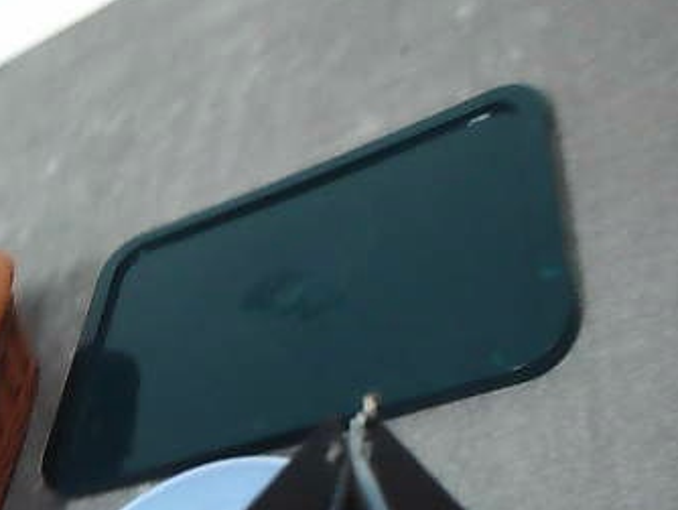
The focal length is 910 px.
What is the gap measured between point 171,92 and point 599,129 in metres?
0.344

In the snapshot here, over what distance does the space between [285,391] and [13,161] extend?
41.9 centimetres

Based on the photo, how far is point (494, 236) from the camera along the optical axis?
379mm

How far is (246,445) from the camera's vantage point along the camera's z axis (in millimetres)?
384

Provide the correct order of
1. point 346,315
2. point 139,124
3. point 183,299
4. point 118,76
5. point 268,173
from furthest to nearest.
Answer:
point 118,76 → point 139,124 → point 268,173 → point 183,299 → point 346,315

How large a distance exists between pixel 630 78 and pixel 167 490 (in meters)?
0.262

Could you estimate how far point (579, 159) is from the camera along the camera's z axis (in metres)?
0.387

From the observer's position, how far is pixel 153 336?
46.7 centimetres

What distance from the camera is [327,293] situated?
413mm

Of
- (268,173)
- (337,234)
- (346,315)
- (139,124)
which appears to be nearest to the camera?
(346,315)

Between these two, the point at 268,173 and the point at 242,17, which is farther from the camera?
the point at 242,17

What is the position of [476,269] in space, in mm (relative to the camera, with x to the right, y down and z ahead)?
(56, 6, 373)

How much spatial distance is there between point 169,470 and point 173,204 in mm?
190

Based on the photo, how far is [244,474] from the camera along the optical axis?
1.138ft

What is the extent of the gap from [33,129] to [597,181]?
505 mm

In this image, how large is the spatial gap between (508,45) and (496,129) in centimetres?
6.6

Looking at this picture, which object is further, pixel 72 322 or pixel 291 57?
pixel 291 57

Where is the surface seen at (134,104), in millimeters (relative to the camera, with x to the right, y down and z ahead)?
(-146, -108, 660)

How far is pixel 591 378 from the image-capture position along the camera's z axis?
32.0 centimetres

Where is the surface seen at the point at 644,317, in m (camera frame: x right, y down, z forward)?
(0.108, 0.022, 0.323)

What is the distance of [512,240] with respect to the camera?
371 millimetres

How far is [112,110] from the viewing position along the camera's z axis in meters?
0.675

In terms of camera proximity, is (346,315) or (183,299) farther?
(183,299)
